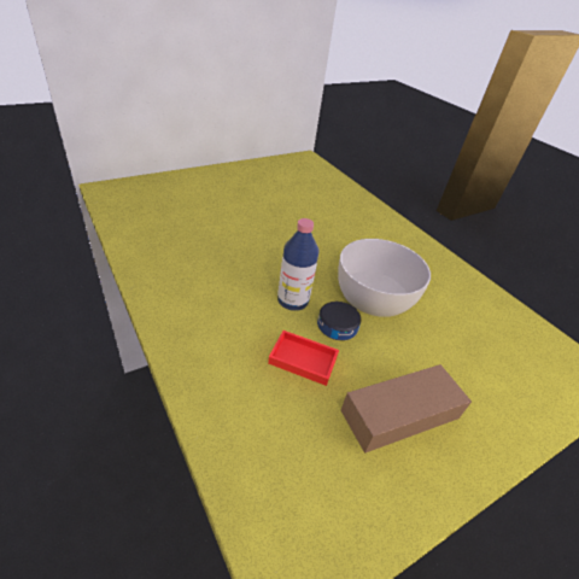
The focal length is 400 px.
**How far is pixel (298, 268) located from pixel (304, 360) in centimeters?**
Around 17.5 cm.

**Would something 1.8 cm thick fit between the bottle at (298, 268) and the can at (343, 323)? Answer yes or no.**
Yes.

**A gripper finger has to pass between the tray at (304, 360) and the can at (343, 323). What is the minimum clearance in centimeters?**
Around 3.7 cm.

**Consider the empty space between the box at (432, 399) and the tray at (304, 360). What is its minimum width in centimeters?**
Around 5.2 cm.

